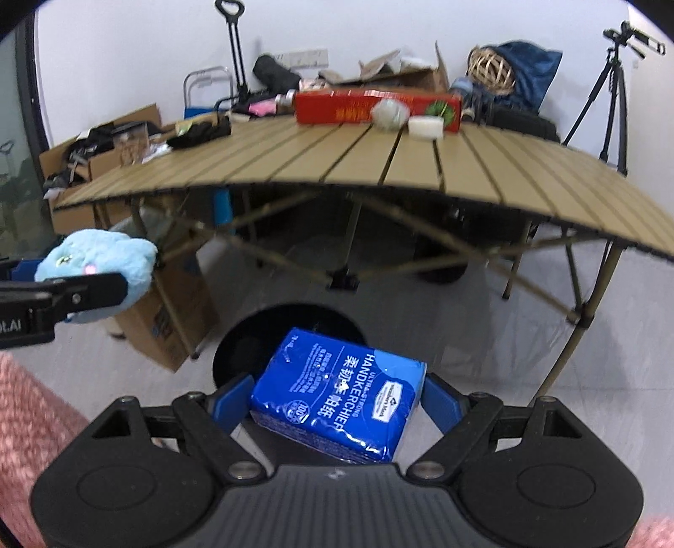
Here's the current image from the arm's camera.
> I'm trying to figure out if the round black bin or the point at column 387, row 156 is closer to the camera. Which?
point at column 387, row 156
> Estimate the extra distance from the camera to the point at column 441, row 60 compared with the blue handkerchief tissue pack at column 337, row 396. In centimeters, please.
61.4
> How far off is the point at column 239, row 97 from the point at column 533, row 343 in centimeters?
128.3
